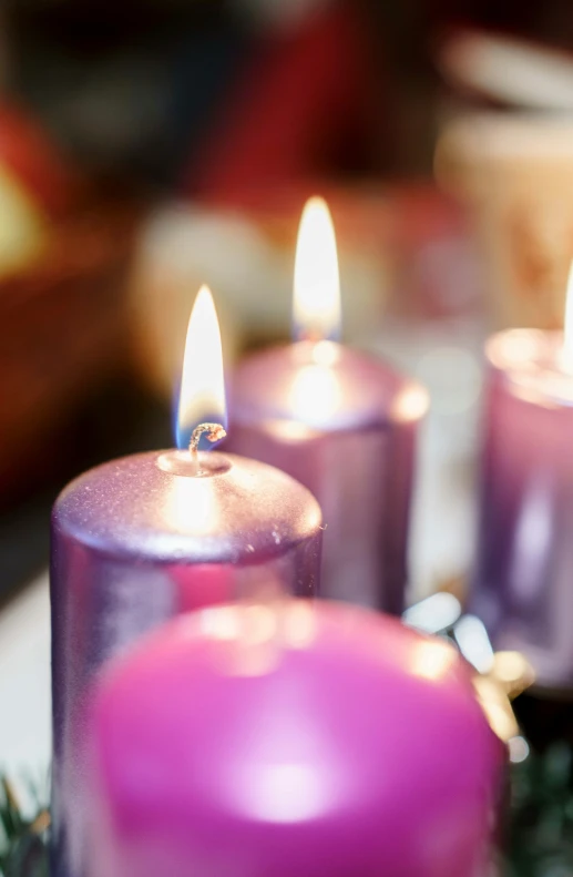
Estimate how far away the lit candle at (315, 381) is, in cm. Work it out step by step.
Edges: (313, 199), (398, 615)
True span ≈ 10.6 cm
Span in pixels = √((398 − 313)² + (615 − 199)²) = 425 px
Focal length ≈ 2140 px
Distance from the camera = focal length × true span ÷ span in pixels = 2140 × 10.6 ÷ 425 = 53.4 cm
